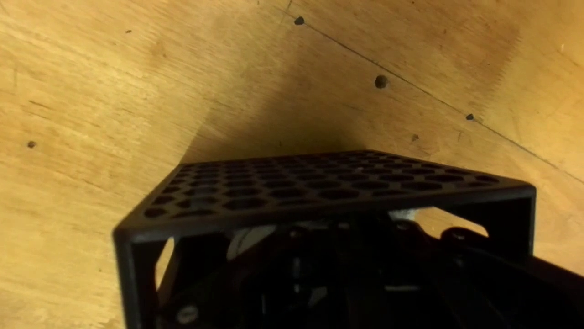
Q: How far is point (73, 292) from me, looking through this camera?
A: 0.216 m
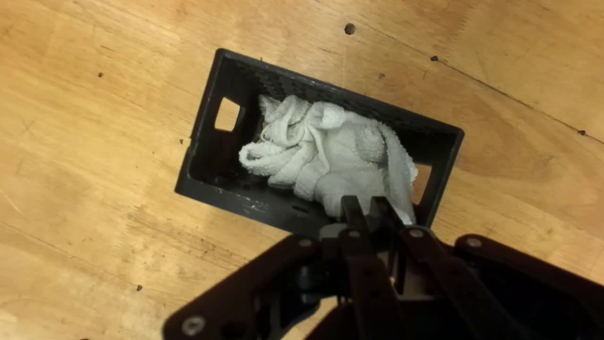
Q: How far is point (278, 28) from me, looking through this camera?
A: 0.304 m
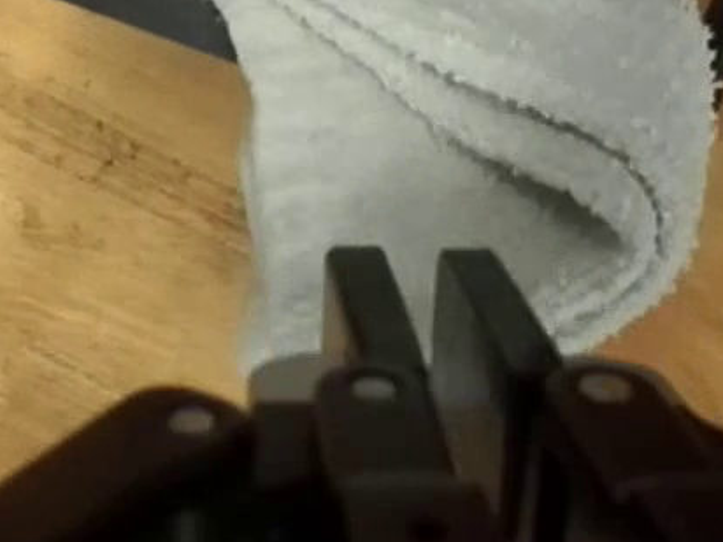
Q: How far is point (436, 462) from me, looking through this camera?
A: 0.117 m
